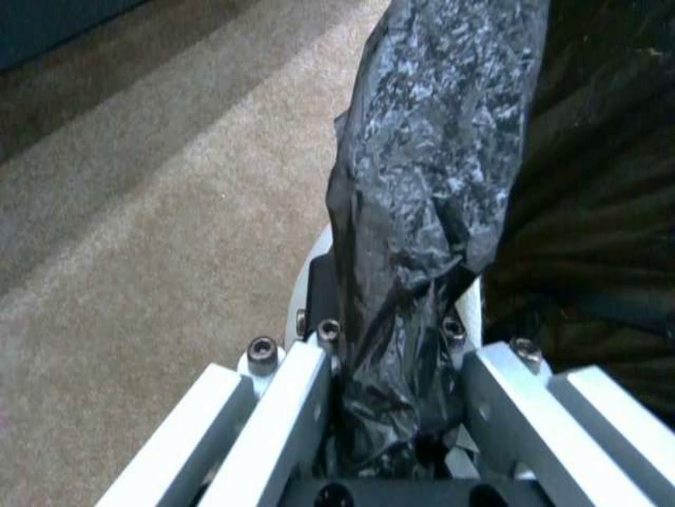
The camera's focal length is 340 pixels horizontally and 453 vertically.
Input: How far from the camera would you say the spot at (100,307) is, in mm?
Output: approx. 396 mm
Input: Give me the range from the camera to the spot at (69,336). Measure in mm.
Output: approx. 378 mm
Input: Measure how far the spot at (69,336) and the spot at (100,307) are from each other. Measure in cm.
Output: approx. 3.6 cm
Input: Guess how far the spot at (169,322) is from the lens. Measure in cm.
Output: approx. 40.7 cm
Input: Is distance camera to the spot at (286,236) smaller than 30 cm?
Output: no
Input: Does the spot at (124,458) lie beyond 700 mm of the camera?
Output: no
